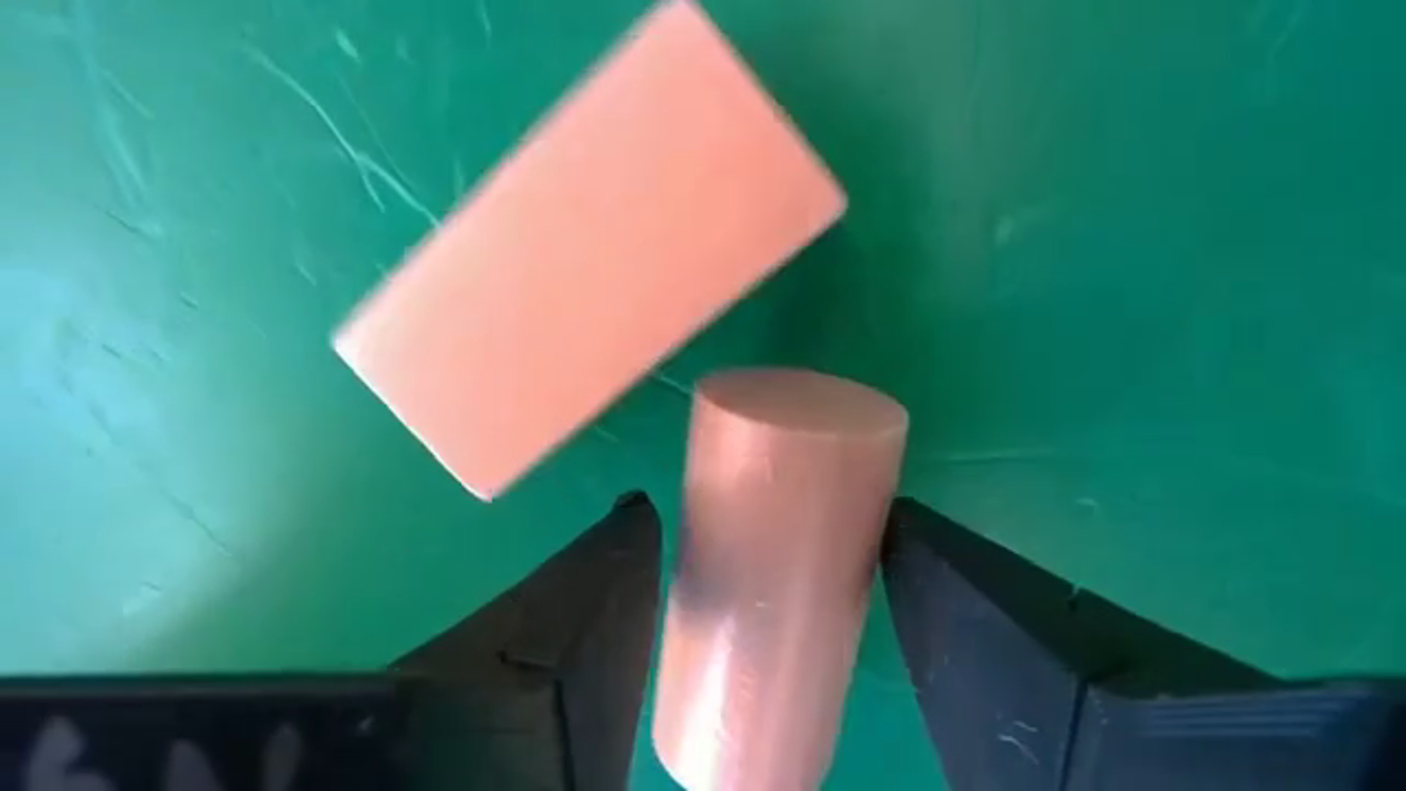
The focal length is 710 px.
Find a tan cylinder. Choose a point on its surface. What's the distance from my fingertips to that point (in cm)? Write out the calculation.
Where the fingertips would meet: at (775, 526), depth ≈ 11.0 cm
Tan cylinder: at (798, 436), depth ≈ 8.2 cm
Forward = object depth − fingertip depth = 8.2 − 11.0 = -2.8 cm
Right of the fingertips ≈ 0.0 cm
Down from the fingertips ≈ -1.5 cm
Distance = √(forward² + right² + down²) = √((-2.8)² + 0.0² + (-1.5)²) = 3.2 cm
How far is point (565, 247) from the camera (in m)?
0.074
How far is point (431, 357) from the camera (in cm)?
7.8
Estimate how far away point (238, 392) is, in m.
0.125
